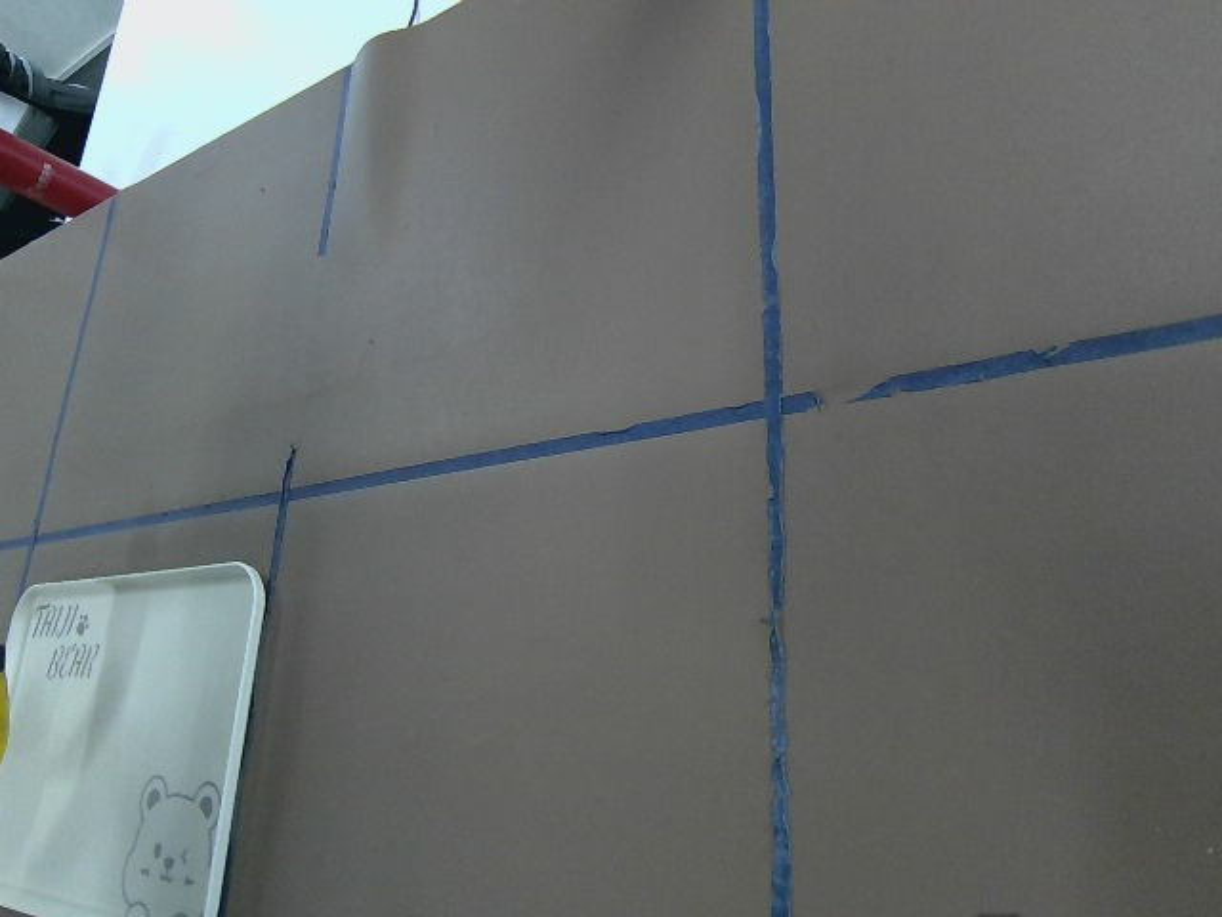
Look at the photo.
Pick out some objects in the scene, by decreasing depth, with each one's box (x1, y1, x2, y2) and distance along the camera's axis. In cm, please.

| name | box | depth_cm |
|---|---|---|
| red cylinder | [0, 130, 118, 216] | 111.9 |
| white tray | [0, 564, 263, 917] | 71.0 |

